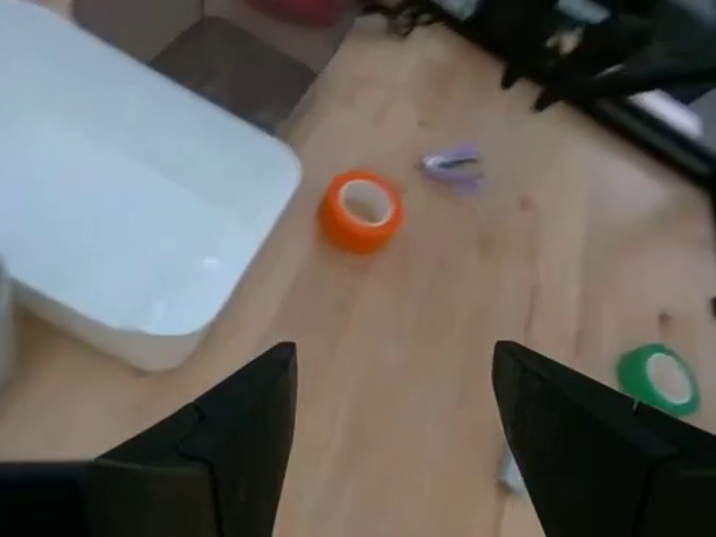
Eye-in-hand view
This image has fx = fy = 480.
What depth does the camera see pixel x=260, y=154 at in cm? Just the number. -> 29.2
From the camera, how far is pixel x=551, y=33 in cm? Just the number. -> 38.3
Is pixel x=393, y=291 less than 54 centimetres away from where the picture was taken? (yes/no) -> Yes
Looking at this photo, what's the depth of pixel x=254, y=290 in cm? Just the number. -> 32.4
